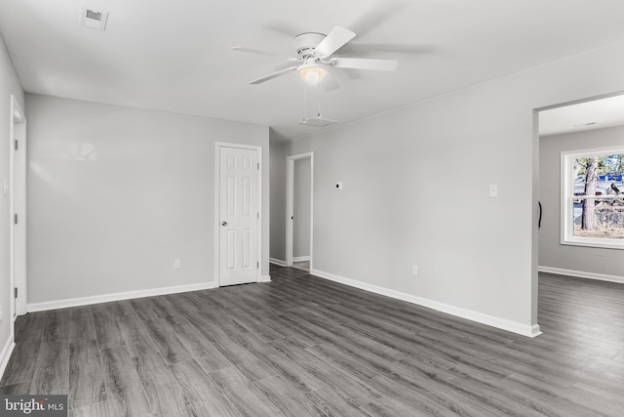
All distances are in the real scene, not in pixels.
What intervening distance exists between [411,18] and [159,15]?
1.68m

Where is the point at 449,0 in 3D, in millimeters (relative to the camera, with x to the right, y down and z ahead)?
(840, -1264, 2186)

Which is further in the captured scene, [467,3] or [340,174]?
[340,174]

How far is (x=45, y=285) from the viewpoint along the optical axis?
162 inches

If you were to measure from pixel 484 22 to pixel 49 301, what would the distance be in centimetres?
510

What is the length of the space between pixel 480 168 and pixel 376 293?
2.14 metres

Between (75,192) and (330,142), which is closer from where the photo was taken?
(75,192)

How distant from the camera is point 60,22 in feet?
8.16

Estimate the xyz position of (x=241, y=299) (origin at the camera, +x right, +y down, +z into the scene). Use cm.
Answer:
(-91, 116, 461)

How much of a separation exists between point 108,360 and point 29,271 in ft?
6.92

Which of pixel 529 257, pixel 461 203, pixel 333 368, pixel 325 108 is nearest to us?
pixel 333 368

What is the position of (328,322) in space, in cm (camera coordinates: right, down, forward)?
(16, 117, 368)

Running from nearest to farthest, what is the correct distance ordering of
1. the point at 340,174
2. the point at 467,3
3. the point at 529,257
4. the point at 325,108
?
the point at 467,3 < the point at 529,257 < the point at 325,108 < the point at 340,174

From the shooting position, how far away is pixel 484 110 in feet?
12.1

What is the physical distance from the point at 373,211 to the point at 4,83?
160 inches

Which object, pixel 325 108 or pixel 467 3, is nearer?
pixel 467 3

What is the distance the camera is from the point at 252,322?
3.68 meters

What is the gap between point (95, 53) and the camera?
117 inches

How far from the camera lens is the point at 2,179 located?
265 centimetres

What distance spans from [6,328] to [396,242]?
3.97 m

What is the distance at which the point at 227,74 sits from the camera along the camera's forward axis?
348 cm

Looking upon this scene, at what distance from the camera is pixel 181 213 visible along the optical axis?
4977 millimetres

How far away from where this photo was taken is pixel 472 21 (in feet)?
8.05
